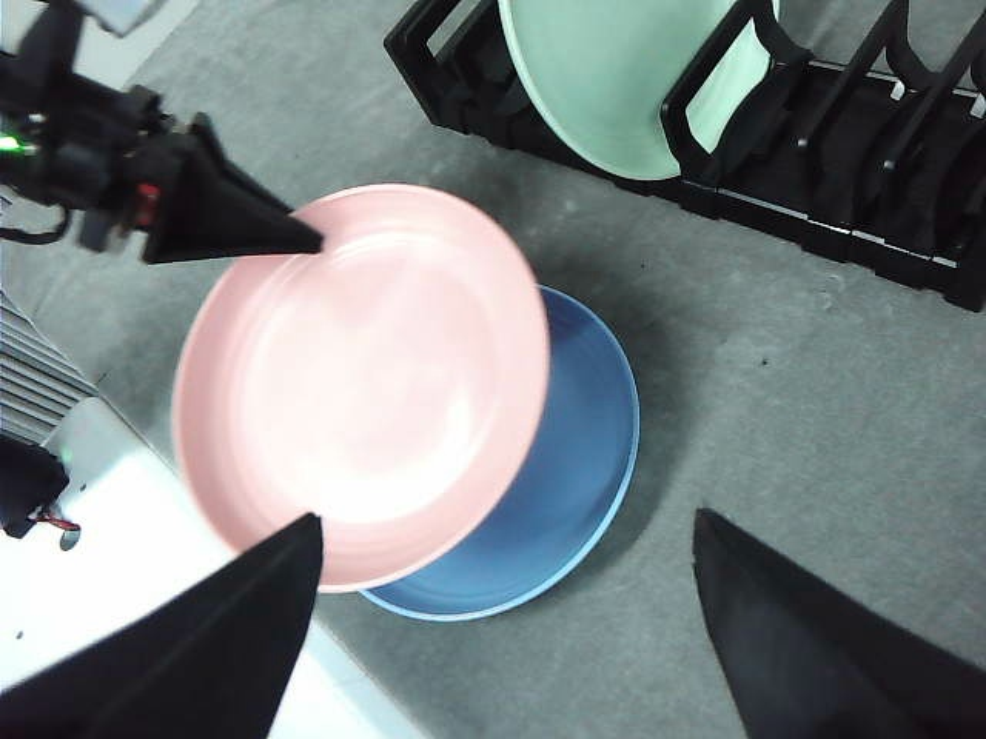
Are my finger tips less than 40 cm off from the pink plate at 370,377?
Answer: yes
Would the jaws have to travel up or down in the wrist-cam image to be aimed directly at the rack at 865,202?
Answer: up
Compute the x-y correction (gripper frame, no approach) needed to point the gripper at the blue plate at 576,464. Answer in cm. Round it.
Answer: right 4 cm; down 11 cm
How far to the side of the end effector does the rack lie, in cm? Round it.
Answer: right 18 cm
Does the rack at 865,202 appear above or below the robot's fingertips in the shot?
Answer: above
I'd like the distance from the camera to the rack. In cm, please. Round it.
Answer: 36 cm
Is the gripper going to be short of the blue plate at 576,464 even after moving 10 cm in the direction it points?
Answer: yes
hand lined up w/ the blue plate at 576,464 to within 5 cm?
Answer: no
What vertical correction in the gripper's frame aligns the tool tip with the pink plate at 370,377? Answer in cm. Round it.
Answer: down 6 cm
